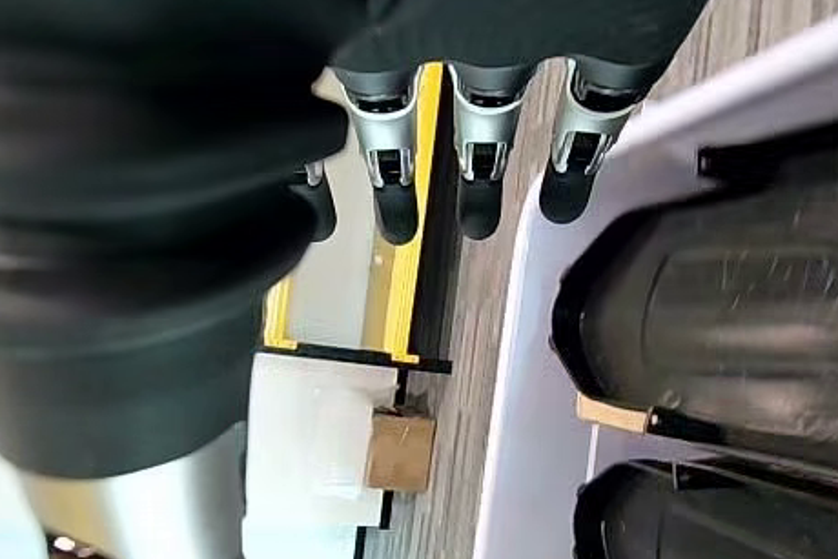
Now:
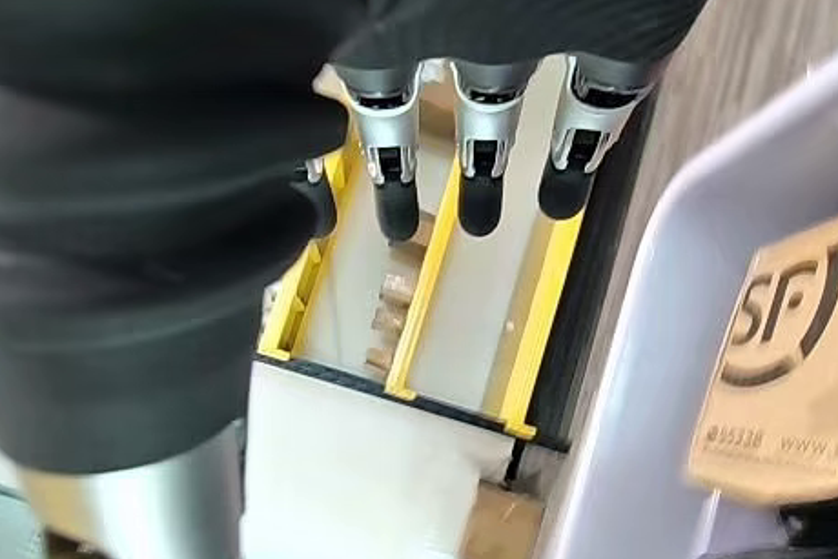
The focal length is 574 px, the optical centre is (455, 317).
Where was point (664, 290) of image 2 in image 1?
[555, 290]
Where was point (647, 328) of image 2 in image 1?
[546, 323]
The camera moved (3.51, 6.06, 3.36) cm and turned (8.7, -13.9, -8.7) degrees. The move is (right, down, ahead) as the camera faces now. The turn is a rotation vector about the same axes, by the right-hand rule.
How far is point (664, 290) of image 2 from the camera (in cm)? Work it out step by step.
Match in image 1: (555, 290)
Lens distortion: small
With the camera's turn undone = (555, 290) rotated by (-8.7, 13.9, 8.7) degrees = (705, 407)
Parallax in y = 407 − 290 = 117 px
Pixels from centre = 407 − 317 = 90 px
Depth = (focal length × move down − pixels from centre × move ahead) / parallax = (574 × 6.06 − 90 × 3.36) / 117 = (3478.44 − 302.4) / 117 = 3176.04 / 117 = 27.1 cm
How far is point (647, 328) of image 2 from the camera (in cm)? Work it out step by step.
Match in image 1: (546, 323)
Lens distortion: small
With the camera's turn undone = (546, 323) rotated by (-8.7, 13.9, 8.7) degrees = (691, 441)
Parallax in y = 441 − 328 = 113 px
Pixels from centre = 441 − 317 = 124 px
Depth = (focal length × move down − pixels from centre × move ahead) / parallax = (574 × 6.06 − 124 × 3.36) / 113 = (3478.44 − 416.64) / 113 = 3061.8 / 113 = 27.1 cm
